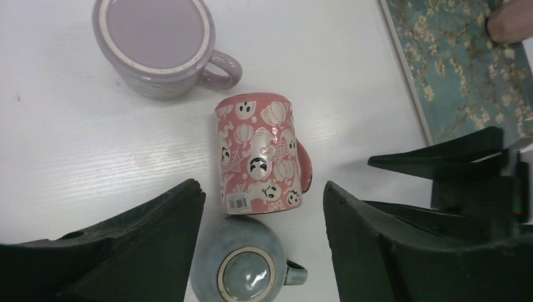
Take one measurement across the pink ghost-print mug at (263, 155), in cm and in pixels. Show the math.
True size ~ 11.5 cm
Edges: (257, 93), (269, 212)
Size in pixels = sqrt((269 - 257)**2 + (212 - 93)**2) = 120 px
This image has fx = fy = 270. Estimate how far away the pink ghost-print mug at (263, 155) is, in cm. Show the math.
Distance = focal length * true size / size in pixels = 270 * 11.5 / 120 = 25.9 cm
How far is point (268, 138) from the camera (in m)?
0.26
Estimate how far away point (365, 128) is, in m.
0.41
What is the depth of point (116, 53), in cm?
22.5
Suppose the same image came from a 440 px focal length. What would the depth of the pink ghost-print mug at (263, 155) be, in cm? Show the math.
Distance = focal length * true size / size in pixels = 440 * 11.5 / 120 = 42.2 cm
